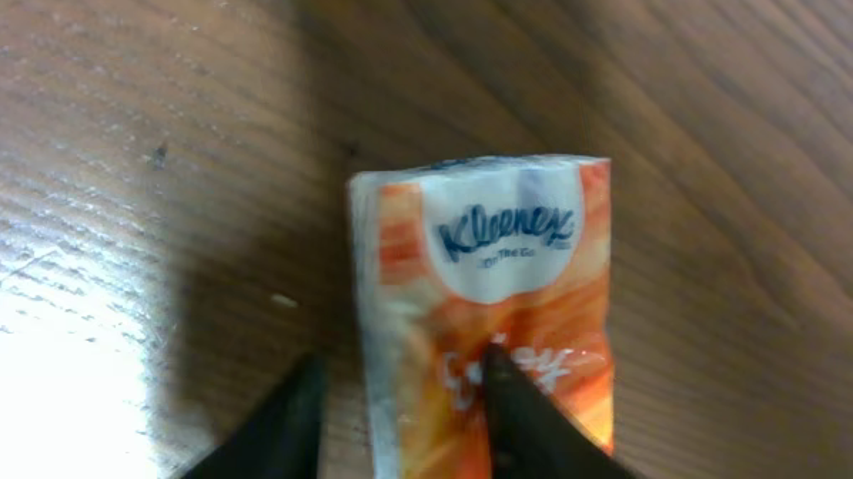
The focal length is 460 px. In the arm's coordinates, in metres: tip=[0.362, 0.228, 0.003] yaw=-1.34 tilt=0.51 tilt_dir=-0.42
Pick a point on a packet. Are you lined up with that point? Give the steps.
Packet: pixel (479, 231)
Going straight down, the gripper lands at: (391, 390)
Error right in the picture ≈ 0.012 m
Error up in the picture ≈ 0.033 m
Picture right, in the arm's axes = (cos(yaw), sin(yaw)) = (cos(-1.34), sin(-1.34)) = (0.229, -0.973)
Picture up, in the arm's axes = (-sin(yaw), cos(yaw)) = (0.973, 0.229)
Move = error right * picture right + error up * picture up = 0.012 * (0.229, -0.973) + 0.033 * (0.973, 0.229) = (0.035, -0.004) m
New position = tip + move = (0.362, 0.228) + (0.035, -0.004) = (0.397, 0.224) m
Distance to move = sqrt(0.035^2 + (-0.004)^2) = 0.035 m
Lined up (within 0.02 m)? 0.035 >= 0.02, so no
